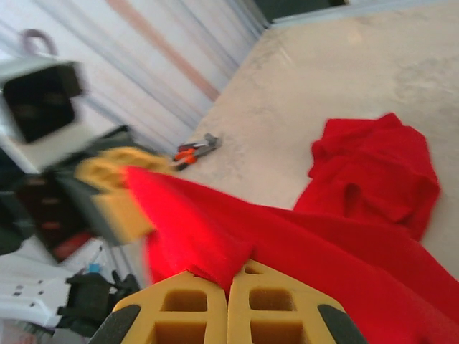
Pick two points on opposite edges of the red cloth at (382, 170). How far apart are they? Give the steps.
Real span ≈ 17.2 cm
Endpoints: (313, 154), (438, 184)
Apparent span = √((438 − 313)² + (184 − 154)²) = 129 px
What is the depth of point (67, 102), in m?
0.182
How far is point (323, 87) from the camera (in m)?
0.527
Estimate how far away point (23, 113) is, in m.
0.161
